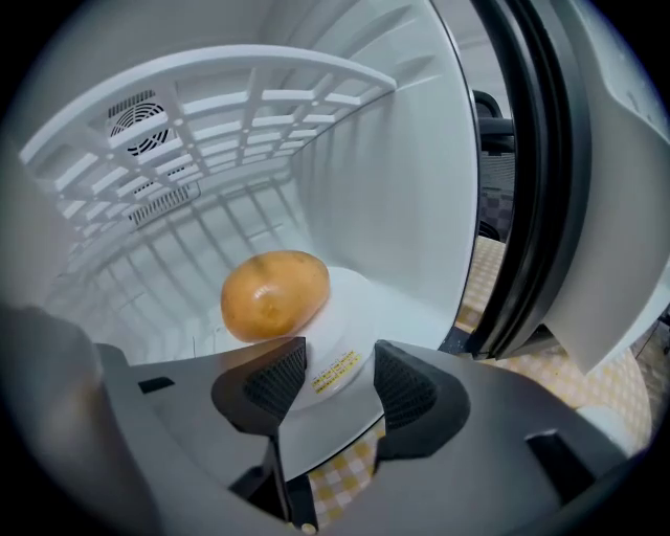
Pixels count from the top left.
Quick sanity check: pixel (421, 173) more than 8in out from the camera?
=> No
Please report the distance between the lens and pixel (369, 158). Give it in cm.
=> 10.4cm or so.
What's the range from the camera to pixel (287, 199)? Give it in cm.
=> Close to 20.2cm.
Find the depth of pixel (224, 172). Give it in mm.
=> Looks like 143mm.
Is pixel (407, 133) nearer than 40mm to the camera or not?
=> No
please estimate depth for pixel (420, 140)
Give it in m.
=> About 0.072m.
